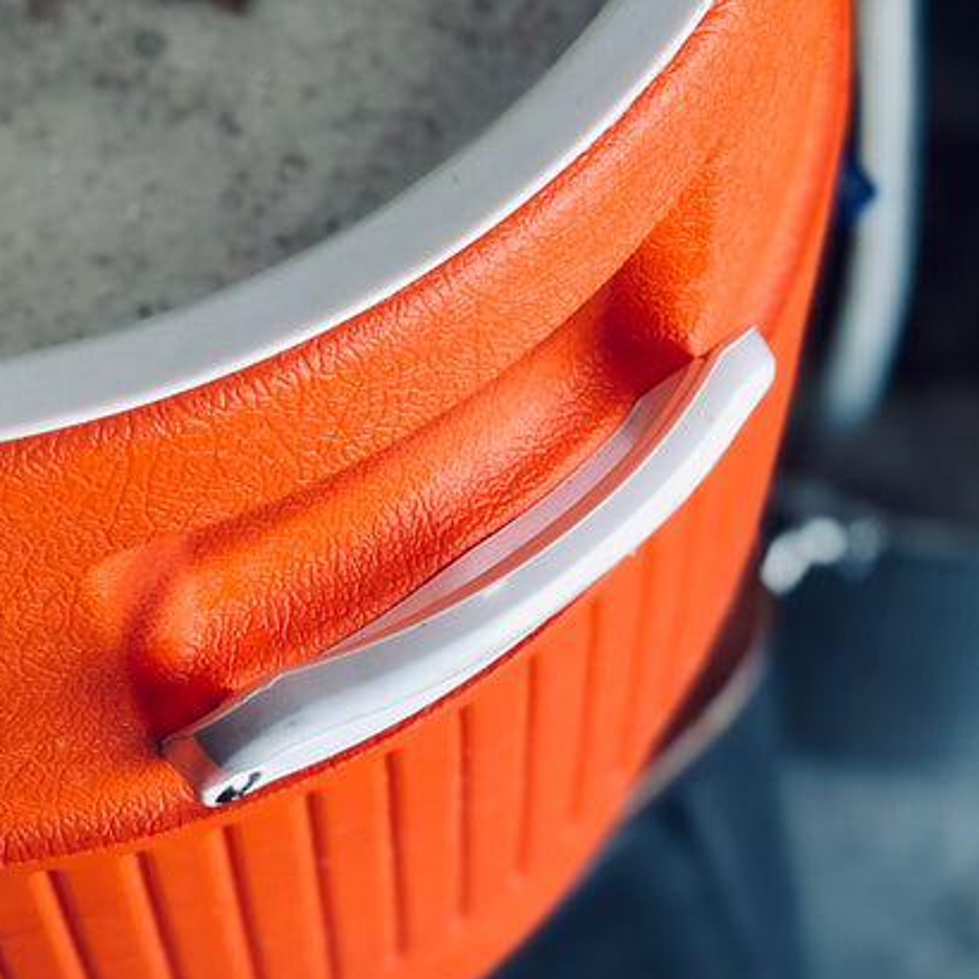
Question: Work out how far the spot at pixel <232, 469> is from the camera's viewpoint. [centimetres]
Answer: Approximately 64.5 cm.

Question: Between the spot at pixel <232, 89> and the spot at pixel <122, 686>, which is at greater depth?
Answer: I'd go with the spot at pixel <232, 89>.

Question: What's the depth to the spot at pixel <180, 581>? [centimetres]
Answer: The depth is 66.3 cm.

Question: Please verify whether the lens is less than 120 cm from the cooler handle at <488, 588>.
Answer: Yes

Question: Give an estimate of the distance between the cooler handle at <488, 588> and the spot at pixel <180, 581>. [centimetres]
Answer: Straight line: 5.6 cm.

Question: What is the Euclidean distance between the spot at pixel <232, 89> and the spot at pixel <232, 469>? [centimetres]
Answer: I get 18.5 cm.

